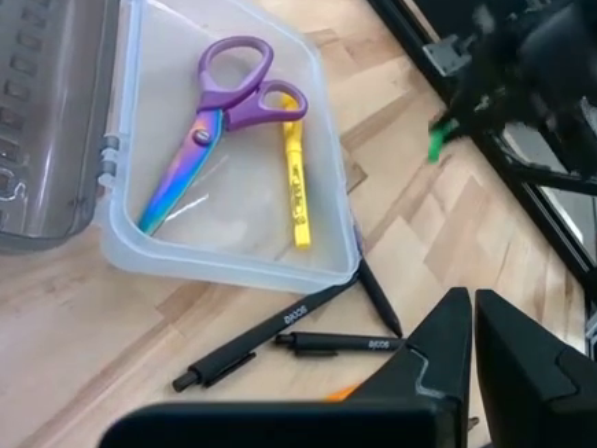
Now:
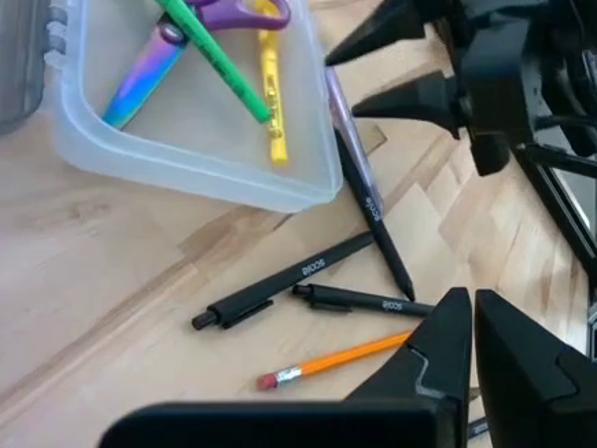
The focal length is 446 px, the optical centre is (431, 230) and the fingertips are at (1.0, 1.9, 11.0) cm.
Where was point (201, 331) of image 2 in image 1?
[183, 392]
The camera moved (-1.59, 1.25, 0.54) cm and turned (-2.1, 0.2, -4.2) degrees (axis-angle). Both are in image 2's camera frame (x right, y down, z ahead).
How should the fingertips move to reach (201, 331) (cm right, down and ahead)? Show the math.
Same point in image 1: (183, 392)
Lens distortion: small
Corrected for the turn = (183, 392) rotated by (2.1, -0.2, 4.2) degrees = (173, 356)
Parallax in x = 173 − 201 = -28 px
Pixels from centre = 173 − 431 = -258 px
Depth = (focal length × move right − pixels from centre × move ahead) / parallax = (446 × (-1.59) − (-258) × 0.54) / (-28) = (-709.14 − (-139.32)) / (-28) = -569.82 / (-28) = 20.4 cm
Right of the camera = (x − centre x) × depth / focal length = (201 − 431) × 20.4 / 446 = -10.5 cm
Down from the camera = (y − centre y) × depth / focal length = (331 − 230) × 20.4 / 446 = 4.6 cm
Offset = (right, down, depth) − fingertips = (-10.5, 4.6, 20.4) − (1.0, 1.9, 11.0) = (-11.5, 2.7, 9.4) cm
Between the fingers? no
